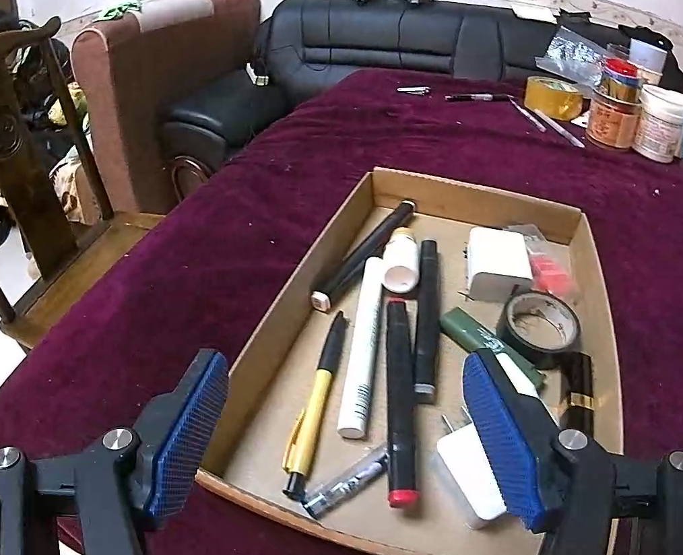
Say the depth of the point at (244, 299). Round it. Say it as you would aloud.
Answer: twenty-nine centimetres
From the camera, how far is the point at (258, 412)? Round it. Say it as you would aloud.
Answer: twenty-three centimetres
Give me the range from the camera to the point at (408, 250). Round it. Say it as you would aloud.
Answer: twenty-nine centimetres
